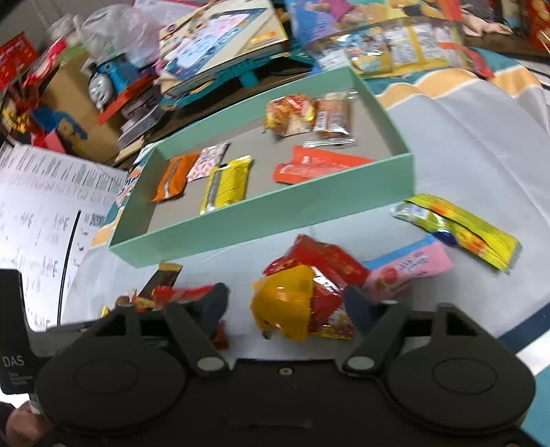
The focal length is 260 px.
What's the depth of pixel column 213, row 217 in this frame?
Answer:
Roughly 9.5 inches.
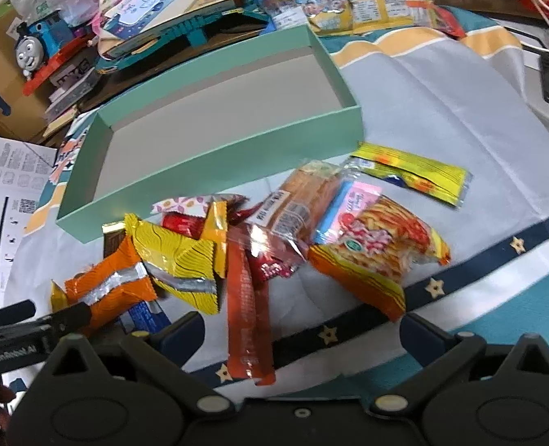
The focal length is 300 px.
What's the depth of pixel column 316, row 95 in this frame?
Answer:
Roughly 14.3 inches.
